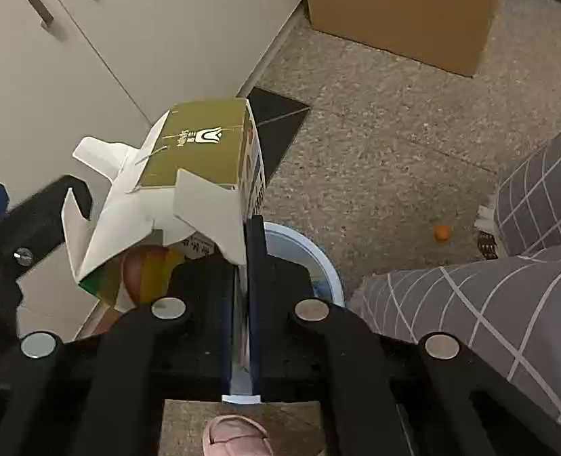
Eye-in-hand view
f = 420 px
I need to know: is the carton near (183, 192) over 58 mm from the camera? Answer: yes
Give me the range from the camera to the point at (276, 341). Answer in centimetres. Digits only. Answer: 7.8
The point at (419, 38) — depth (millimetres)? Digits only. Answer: 833
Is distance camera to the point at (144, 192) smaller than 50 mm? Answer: no
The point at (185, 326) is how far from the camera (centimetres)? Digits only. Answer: 7.7
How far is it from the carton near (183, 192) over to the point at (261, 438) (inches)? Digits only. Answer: 21.4
